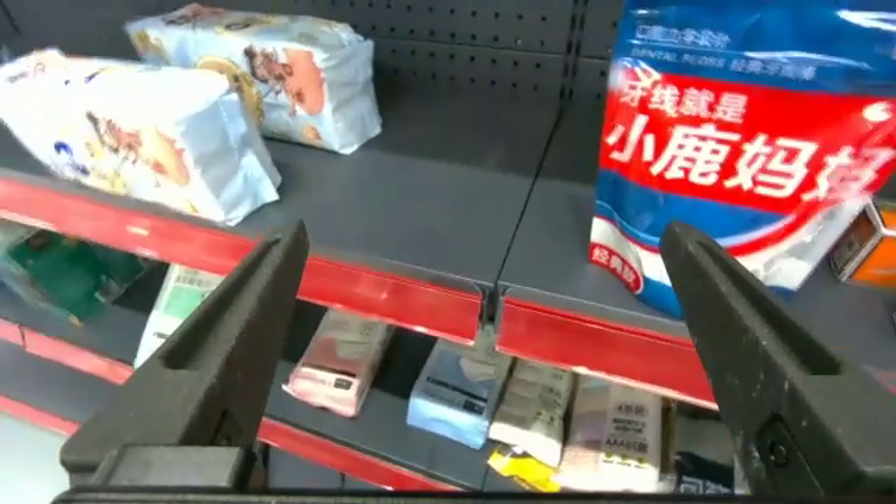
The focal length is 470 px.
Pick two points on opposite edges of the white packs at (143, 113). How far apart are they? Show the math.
True size ~ 11.0 cm
Opposite edges: (121, 194), (157, 66)
Size in the image = sqrt((157 - 121)**2 + (194 - 66)**2) = 133 px
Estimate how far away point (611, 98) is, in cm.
26.1
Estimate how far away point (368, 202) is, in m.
0.398
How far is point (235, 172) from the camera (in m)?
0.366
